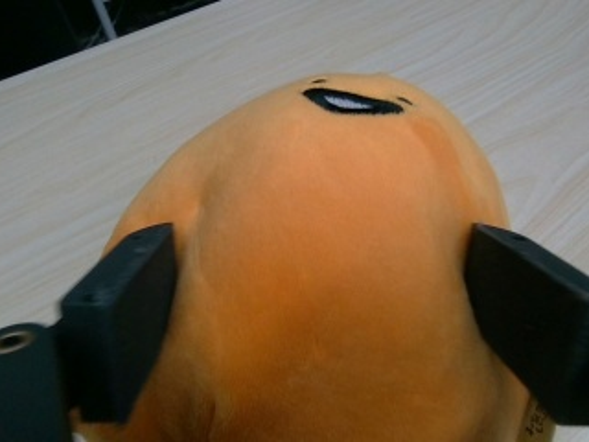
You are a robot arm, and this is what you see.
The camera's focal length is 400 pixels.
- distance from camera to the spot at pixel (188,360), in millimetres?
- 84 millimetres
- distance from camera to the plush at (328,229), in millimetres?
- 86 millimetres
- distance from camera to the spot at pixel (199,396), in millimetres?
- 83 millimetres
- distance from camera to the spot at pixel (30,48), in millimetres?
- 1386 millimetres
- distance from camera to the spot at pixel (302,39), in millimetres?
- 346 millimetres
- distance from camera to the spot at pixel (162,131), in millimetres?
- 276 millimetres
